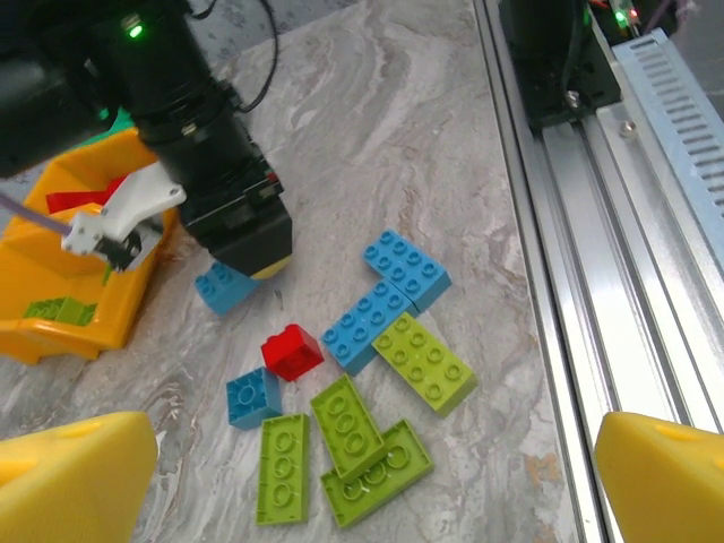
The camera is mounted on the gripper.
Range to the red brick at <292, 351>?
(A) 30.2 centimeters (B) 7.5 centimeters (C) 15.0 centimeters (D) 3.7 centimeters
A
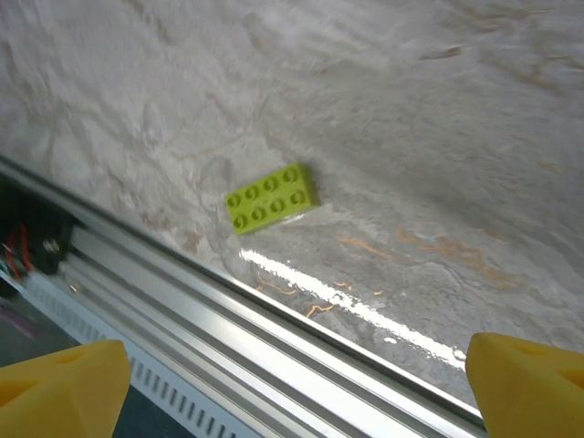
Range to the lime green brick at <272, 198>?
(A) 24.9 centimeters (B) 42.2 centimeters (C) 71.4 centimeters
A
